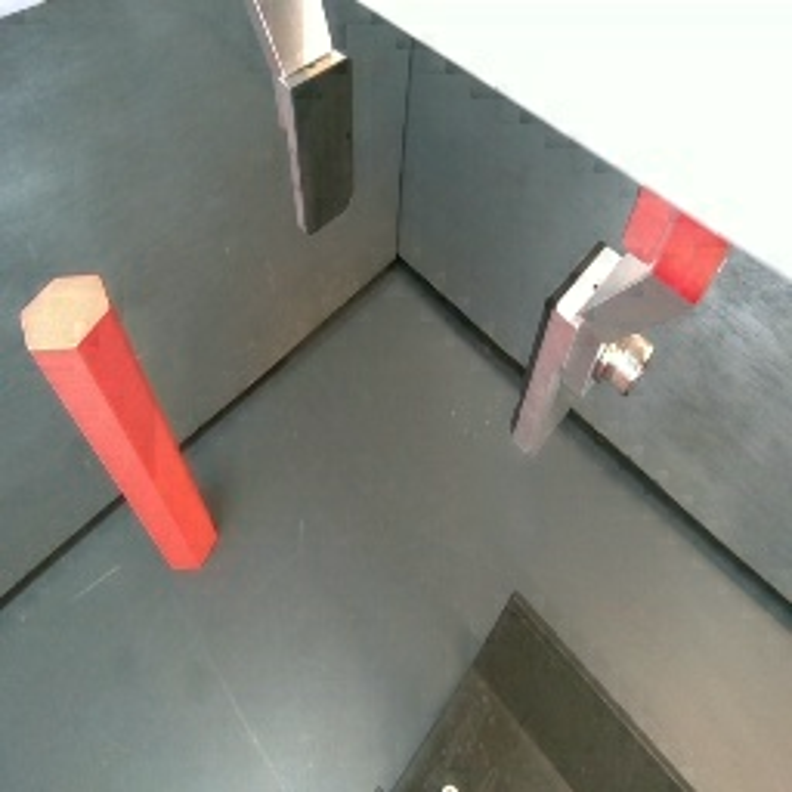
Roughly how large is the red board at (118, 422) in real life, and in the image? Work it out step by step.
Physical size ≈ 15.0 cm
Endpoints: (50, 286), (191, 569)
Size in the image = √((191 − 50)² + (569 − 286)²) = 316 px
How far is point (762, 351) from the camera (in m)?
0.282
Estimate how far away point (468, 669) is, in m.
0.266
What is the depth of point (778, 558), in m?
0.276
